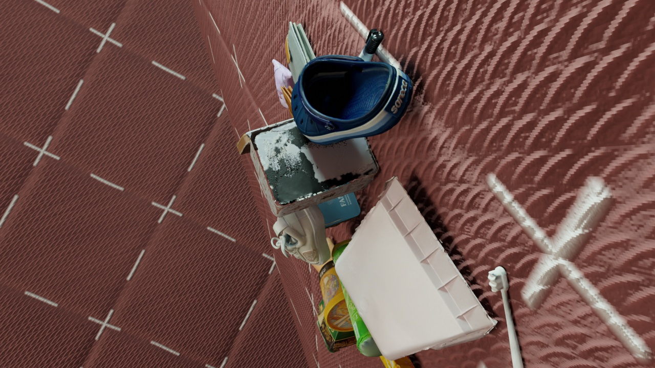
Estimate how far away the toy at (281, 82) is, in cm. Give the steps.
Opposite edges: (277, 60), (285, 107)
Physical size across the view ≈ 10.7 cm
Apparent size = √((285 − 277)² + (107 − 60)²) = 48 px
Focal length ≈ 470 px
Distance from the camera = focal length × physical size / apparent size = 470 × 10.7 / 48 = 104.8 cm
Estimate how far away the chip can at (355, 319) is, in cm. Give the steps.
Opposite edges: (339, 242), (370, 356)
Physical size across the view ≈ 21.4 cm
Apparent size = √((370 − 339)² + (356 − 242)²) = 118 px
Distance from the camera = focal length × physical size / apparent size = 470 × 21.4 / 118 = 85.2 cm
